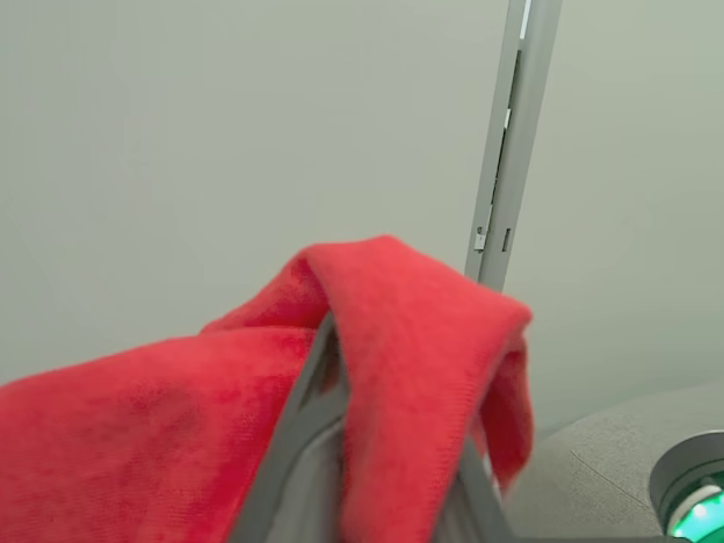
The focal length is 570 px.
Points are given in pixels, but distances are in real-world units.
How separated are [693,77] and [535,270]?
40.0 cm

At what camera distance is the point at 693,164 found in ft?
3.206

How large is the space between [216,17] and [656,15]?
64.2 centimetres

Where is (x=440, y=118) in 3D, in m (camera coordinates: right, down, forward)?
(0.097, -0.186, 0.717)

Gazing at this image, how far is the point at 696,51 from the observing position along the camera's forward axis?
0.906m

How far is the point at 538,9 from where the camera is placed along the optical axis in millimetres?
733

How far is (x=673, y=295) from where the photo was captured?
3.468 feet

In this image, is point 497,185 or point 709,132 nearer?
point 497,185

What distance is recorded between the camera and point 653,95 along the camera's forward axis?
35.01 inches

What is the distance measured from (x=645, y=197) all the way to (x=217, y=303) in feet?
2.363

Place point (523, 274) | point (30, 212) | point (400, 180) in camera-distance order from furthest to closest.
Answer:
point (523, 274) → point (400, 180) → point (30, 212)

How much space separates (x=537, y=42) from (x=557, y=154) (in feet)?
0.525

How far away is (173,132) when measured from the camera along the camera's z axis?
57.3 cm

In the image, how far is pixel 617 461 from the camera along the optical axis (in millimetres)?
567

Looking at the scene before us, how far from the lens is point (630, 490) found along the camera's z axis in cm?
53.0

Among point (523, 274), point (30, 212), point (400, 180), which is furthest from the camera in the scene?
point (523, 274)

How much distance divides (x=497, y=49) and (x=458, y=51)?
0.058m

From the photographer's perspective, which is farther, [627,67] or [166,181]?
[627,67]

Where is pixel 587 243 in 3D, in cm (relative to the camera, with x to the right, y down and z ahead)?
(36.2, -4.5, 91.3)

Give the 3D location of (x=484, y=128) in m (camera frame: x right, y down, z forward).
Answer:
(0.160, -0.185, 0.758)

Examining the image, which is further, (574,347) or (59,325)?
(574,347)

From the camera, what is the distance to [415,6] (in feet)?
2.114

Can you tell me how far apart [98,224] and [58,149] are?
79mm
